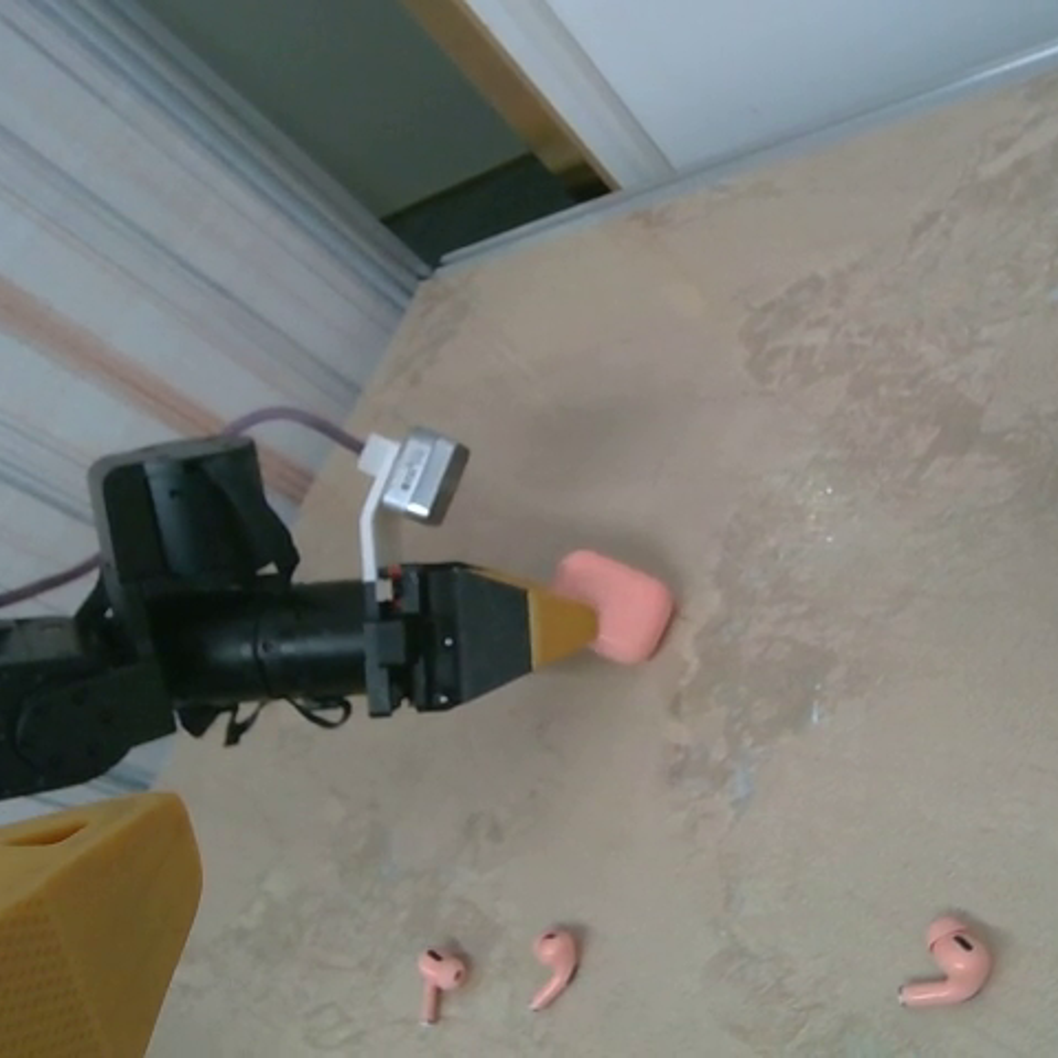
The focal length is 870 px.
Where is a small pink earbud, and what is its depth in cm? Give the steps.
Position in the image: (554, 948)
Edges: (552, 1000), (557, 930)
Size in the image = √((557 − 552)² + (1000 − 930)²) = 70 px
True size ≈ 2.8 cm
Distance from the camera = focal length × true size ÷ size in the image = 870 × 2.8 ÷ 70 = 34.8 cm
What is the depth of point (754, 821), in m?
0.346
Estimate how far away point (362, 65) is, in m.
2.919
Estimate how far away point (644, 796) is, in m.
0.386
